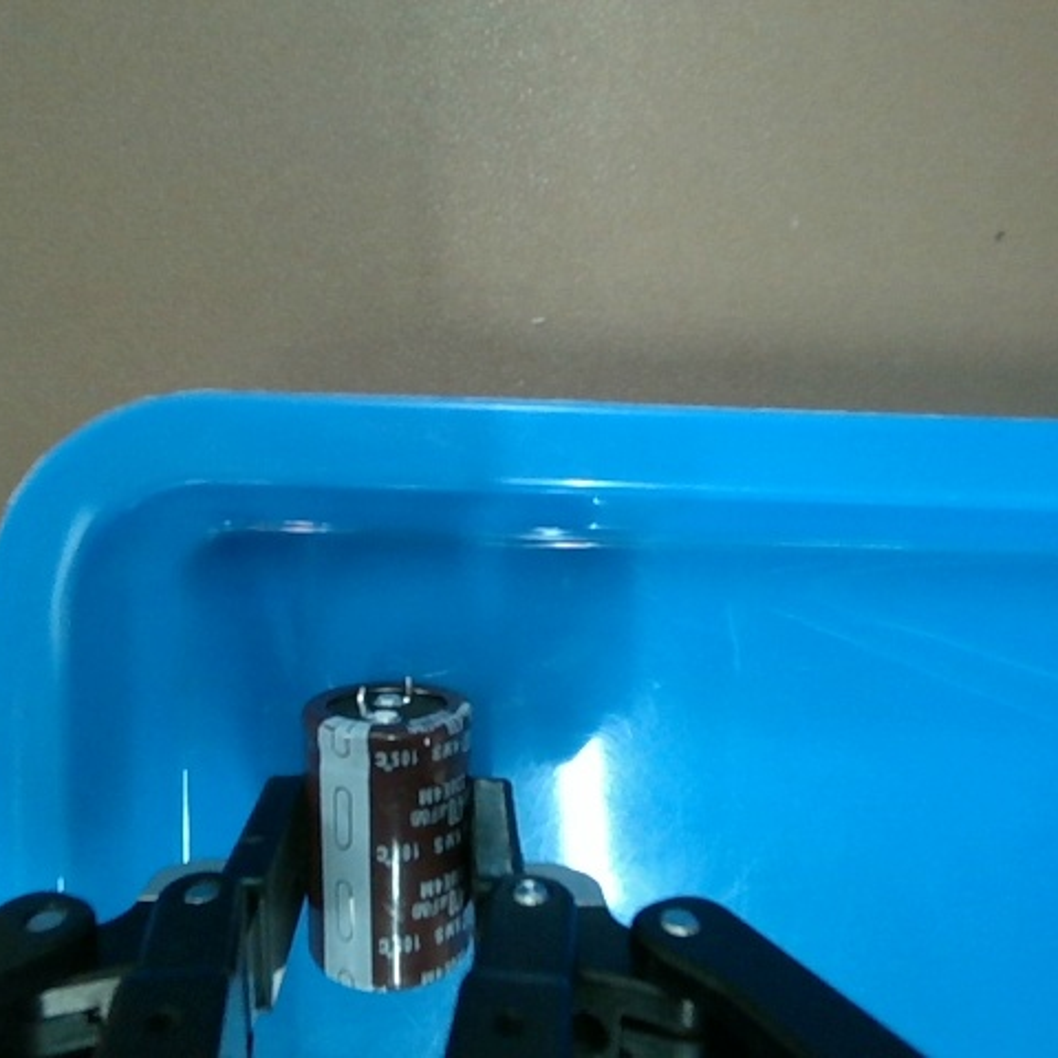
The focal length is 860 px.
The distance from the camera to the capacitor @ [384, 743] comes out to 14.0cm.
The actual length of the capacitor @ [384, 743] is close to 5.1cm.
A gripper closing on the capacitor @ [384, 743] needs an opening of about 2.7cm.
